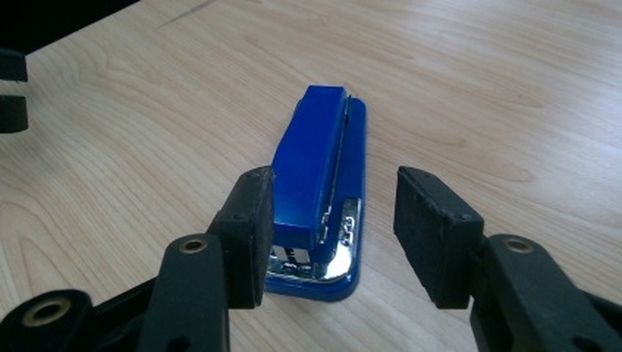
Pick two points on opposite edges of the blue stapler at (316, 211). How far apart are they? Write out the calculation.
True size ≈ 11.5 cm
Edges: (311, 298), (324, 87)
Size in the image = sqrt((324 - 311)^2 + (298 - 87)^2) = 211 px
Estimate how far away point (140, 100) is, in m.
0.256
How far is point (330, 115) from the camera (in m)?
0.162
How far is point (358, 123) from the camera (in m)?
0.204
